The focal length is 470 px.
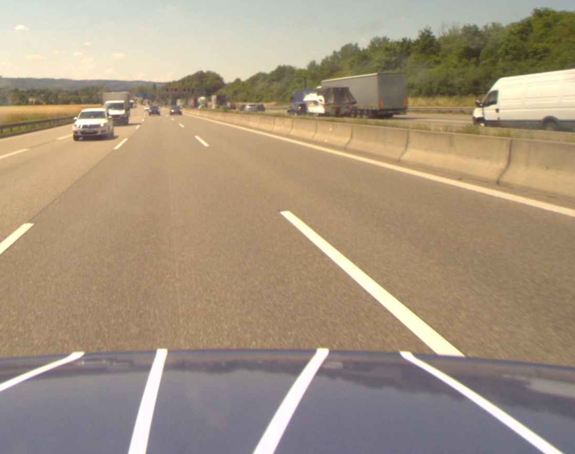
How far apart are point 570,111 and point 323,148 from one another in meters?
9.23

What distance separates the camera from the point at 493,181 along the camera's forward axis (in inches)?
381

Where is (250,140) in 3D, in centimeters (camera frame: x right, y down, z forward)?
(-171, -379, 2127)

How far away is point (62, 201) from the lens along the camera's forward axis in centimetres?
815

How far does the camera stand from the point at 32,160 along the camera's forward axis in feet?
46.4

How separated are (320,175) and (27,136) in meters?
23.4

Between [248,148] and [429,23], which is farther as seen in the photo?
[429,23]

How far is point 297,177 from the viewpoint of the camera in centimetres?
1101

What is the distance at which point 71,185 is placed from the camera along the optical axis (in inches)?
383

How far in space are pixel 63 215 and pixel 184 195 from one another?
93.6 inches

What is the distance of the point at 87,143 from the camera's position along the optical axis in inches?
828

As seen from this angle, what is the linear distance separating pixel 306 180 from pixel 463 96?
59.2 m

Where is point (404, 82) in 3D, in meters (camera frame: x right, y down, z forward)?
(9.39, -12.28, 42.23)

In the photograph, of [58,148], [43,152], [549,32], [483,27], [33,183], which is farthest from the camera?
[483,27]

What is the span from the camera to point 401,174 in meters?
11.6

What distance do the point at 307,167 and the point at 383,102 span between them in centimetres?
3171

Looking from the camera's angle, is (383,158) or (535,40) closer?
(383,158)

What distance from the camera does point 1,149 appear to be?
18.2 meters

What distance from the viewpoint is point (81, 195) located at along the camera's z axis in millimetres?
8719

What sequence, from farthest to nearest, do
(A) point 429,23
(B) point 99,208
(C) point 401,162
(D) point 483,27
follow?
(A) point 429,23, (D) point 483,27, (C) point 401,162, (B) point 99,208

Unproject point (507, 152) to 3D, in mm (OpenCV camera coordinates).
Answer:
(3655, -1400, 9473)

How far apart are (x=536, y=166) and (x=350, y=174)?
360 centimetres

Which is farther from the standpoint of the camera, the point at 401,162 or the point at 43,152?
the point at 43,152
